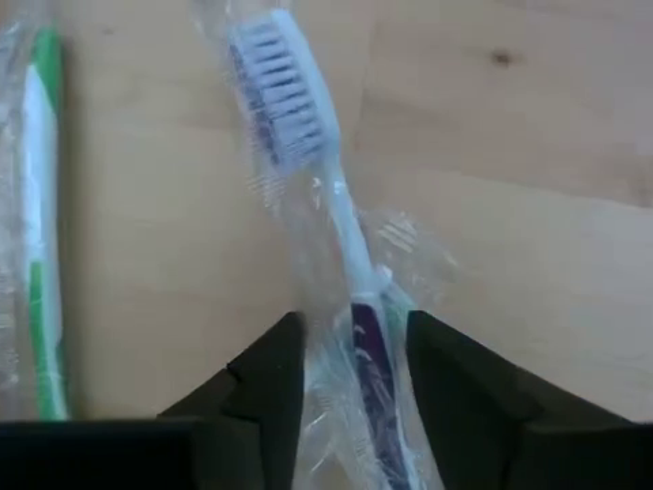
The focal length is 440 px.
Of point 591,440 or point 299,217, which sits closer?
point 591,440

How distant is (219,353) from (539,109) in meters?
0.109

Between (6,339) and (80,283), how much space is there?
0.93 inches

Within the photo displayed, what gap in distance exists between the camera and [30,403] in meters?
0.116

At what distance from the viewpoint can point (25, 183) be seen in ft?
0.360

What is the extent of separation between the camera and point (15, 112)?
0.110 m

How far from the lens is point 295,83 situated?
0.343 ft

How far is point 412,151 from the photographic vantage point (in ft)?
0.393

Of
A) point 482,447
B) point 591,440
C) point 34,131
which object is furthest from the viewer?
point 34,131

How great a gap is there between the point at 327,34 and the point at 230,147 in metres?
0.039

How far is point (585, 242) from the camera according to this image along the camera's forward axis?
0.403 ft

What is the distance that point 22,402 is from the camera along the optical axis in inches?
4.56

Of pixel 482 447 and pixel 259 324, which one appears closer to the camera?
pixel 482 447

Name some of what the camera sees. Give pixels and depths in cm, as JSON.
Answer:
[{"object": "wrapped purple-handled toothbrush", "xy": [342, 259], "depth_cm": 11.4}, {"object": "green toothbrush", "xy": [41, 233], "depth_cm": 11.1}]

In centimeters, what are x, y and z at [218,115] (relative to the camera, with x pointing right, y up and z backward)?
(-2.8, 3.4, -11.4)

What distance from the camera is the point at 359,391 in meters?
0.113

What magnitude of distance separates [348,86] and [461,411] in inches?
3.31

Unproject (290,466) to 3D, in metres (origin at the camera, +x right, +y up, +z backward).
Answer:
(-0.007, -0.043, -0.084)
